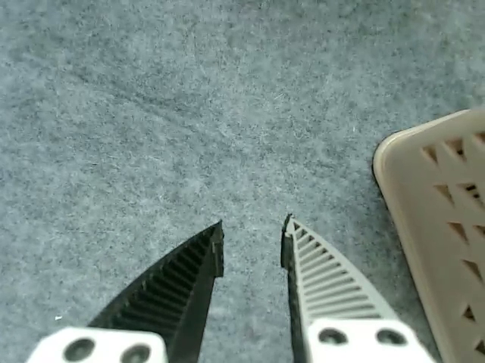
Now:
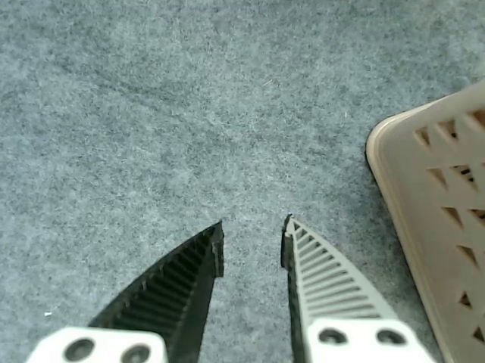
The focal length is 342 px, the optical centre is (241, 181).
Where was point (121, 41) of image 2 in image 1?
[137, 53]
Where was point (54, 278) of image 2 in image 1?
[65, 283]
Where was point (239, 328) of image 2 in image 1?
[245, 336]
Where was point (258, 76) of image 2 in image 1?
[269, 90]
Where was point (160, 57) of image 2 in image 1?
[174, 69]
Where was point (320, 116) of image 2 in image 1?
[328, 130]
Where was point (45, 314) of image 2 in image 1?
[56, 318]
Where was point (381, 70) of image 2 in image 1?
[389, 87]
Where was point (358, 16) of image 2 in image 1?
[367, 34]
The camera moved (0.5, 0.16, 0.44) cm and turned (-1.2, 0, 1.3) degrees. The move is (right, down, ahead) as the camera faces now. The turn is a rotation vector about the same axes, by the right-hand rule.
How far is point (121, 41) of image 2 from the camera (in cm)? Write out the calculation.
Match in image 1: (137, 53)
Lens distortion: small
With the camera's turn undone = (137, 53) rotated by (1.2, 0, -1.3) degrees = (133, 47)
Shift in x = 133 - 121 = 12 px
Pixels from centre = 133 - 241 = -108 px
Depth = (focal length * move right - pixels from centre * move ahead) / shift = (342 * 0.5 - (-108) * 0.44) / 12 = (171 - (-47.52)) / 12 = 218.52 / 12 = 18.2 cm
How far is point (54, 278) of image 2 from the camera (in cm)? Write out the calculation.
Match in image 1: (65, 283)
Lens distortion: small
With the camera's turn undone = (65, 283) rotated by (1.2, 0, -1.3) degrees = (68, 279)
Shift in x = 68 - 54 = 14 px
Pixels from centre = 68 - 241 = -173 px
Depth = (focal length * move right - pixels from centre * move ahead) / shift = (342 * 0.5 - (-173) * 0.44) / 14 = (171 - (-76.12)) / 14 = 247.12 / 14 = 17.7 cm
